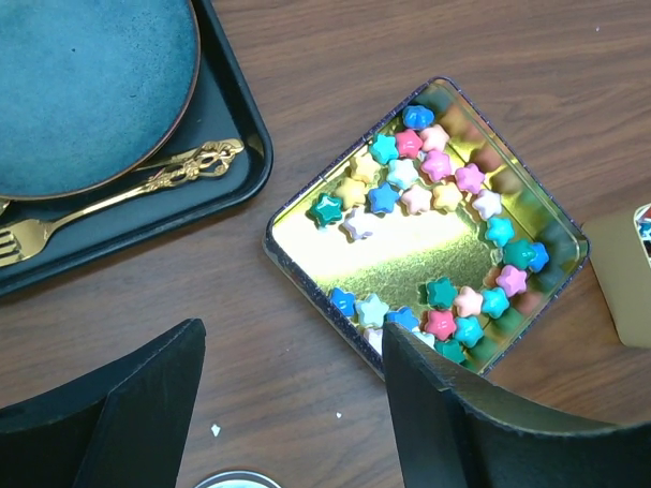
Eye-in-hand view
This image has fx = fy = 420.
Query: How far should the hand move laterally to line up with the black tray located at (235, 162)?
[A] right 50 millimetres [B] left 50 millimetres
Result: [B]
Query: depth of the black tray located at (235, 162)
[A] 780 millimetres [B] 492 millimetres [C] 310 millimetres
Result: [C]
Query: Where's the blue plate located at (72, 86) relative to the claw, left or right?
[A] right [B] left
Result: [B]
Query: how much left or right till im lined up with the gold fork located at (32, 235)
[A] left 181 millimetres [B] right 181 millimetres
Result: [A]
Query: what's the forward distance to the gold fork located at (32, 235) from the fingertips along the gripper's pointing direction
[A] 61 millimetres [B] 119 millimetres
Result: [B]
